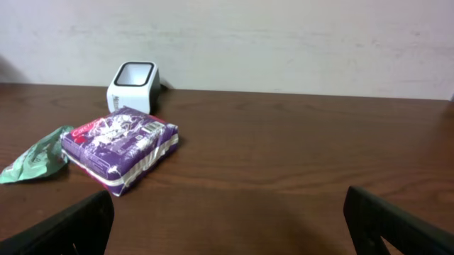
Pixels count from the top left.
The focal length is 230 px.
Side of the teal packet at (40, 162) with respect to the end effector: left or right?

left

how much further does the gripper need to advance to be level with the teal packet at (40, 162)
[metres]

~0.180 metres

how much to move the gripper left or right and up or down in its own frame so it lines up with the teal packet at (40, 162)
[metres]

left: 0.246 metres and down: 0.097 metres

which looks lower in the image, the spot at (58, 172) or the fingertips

the fingertips

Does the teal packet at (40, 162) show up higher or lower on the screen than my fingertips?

higher

